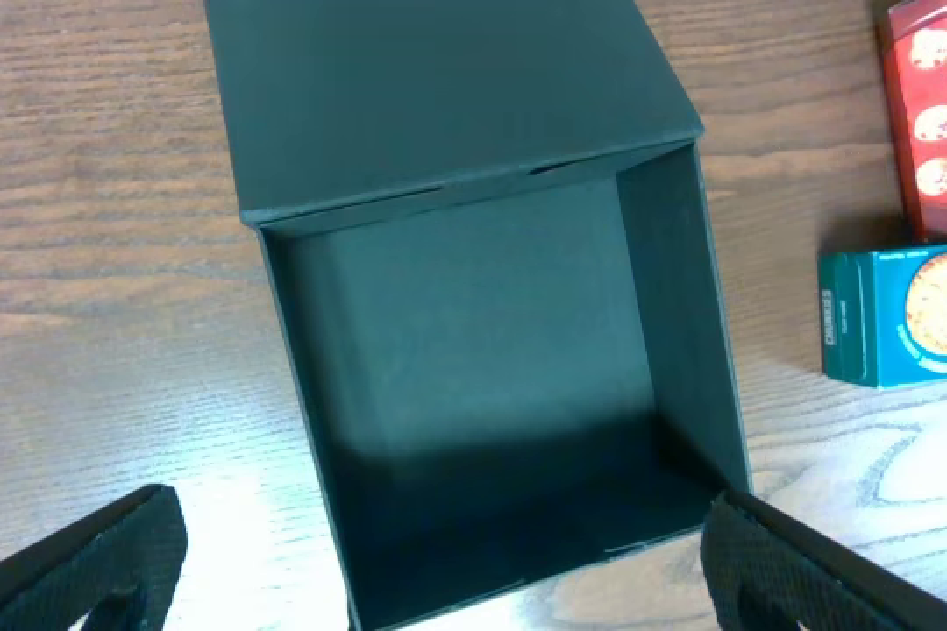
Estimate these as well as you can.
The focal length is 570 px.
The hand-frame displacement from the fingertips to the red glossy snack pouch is 278 millimeters right, 76 millimeters up and 282 millimeters forward.
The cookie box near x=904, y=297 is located 340 millimeters from the end effector's fingertips.
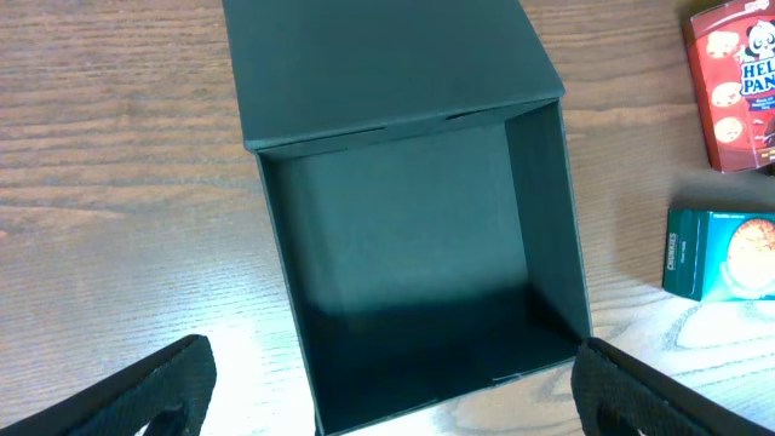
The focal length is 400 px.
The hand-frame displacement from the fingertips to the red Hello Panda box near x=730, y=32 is 278 millimeters right, 69 millimeters up and 284 millimeters forward.
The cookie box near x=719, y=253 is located 370 millimeters from the end effector's fingertips.
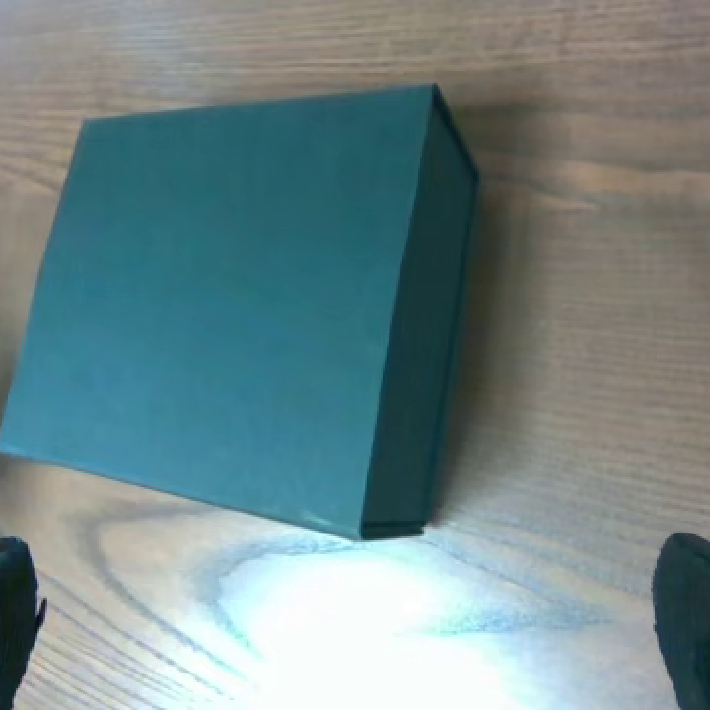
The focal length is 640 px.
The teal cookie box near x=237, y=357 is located 177 millimeters from the end effector's fingertips.
